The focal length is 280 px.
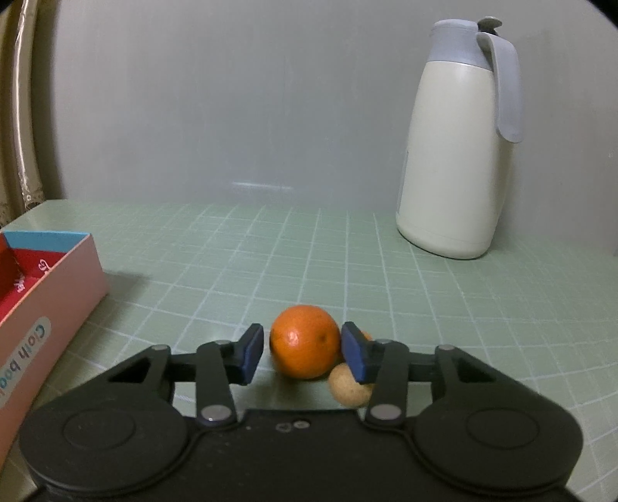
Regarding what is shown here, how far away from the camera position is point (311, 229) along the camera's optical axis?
0.353m

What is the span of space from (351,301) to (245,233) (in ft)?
0.533

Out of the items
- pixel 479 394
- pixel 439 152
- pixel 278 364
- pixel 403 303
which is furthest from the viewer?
pixel 439 152

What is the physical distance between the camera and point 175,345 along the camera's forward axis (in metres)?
0.185

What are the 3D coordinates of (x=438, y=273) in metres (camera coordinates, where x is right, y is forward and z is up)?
(0.143, 0.278, -0.011)

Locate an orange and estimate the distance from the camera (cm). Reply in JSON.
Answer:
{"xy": [304, 340], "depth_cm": 14.9}

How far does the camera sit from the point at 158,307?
216 mm

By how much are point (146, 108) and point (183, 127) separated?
0.094m

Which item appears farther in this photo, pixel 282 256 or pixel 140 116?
pixel 140 116

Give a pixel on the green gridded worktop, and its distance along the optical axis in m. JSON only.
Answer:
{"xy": [270, 247], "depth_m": 0.310}

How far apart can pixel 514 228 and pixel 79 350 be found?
59.1cm

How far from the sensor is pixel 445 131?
24.2 cm

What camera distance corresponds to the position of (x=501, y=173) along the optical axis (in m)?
0.242

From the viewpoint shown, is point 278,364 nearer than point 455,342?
Yes

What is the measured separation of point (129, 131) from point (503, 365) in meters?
0.630

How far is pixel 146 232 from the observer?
0.334 metres

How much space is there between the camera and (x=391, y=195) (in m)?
0.407

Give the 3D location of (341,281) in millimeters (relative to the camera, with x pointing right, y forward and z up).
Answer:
(36, 260, -17)

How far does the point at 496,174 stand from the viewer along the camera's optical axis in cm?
24.1
